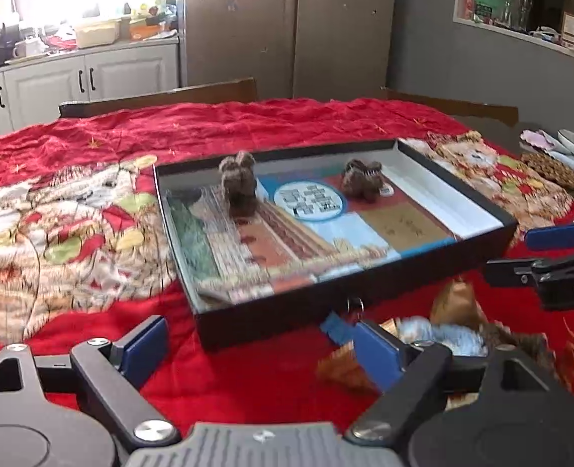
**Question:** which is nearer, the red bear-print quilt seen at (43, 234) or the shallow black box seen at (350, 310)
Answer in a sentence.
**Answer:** In the depth comparison of the red bear-print quilt seen at (43, 234) and the shallow black box seen at (350, 310), the closer one is the shallow black box.

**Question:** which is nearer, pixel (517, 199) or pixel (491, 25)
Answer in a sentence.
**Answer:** In the depth comparison of pixel (517, 199) and pixel (491, 25), the closer one is pixel (517, 199).

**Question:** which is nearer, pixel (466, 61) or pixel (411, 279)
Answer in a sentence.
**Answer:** In the depth comparison of pixel (466, 61) and pixel (411, 279), the closer one is pixel (411, 279).

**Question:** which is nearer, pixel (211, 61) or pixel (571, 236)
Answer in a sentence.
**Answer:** In the depth comparison of pixel (211, 61) and pixel (571, 236), the closer one is pixel (571, 236).

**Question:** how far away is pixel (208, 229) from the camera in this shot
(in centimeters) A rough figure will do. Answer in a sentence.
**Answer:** The range from the camera to pixel (208, 229) is 34 centimetres.

